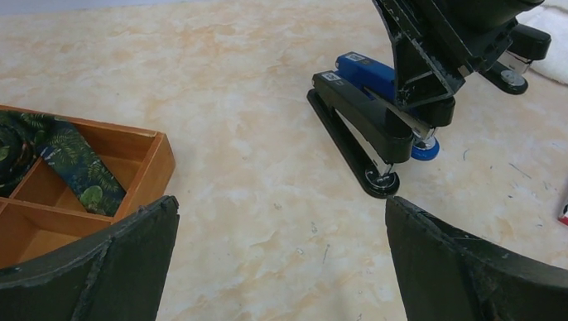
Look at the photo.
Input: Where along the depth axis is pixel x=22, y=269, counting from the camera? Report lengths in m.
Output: roughly 0.076 m
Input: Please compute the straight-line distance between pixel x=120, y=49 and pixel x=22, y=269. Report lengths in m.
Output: roughly 0.436 m
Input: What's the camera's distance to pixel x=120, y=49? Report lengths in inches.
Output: roughly 17.7 in
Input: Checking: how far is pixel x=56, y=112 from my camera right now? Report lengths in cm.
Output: roughly 38.0 cm
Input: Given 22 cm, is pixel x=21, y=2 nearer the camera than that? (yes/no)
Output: no
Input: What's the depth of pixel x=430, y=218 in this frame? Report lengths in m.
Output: roughly 0.117 m
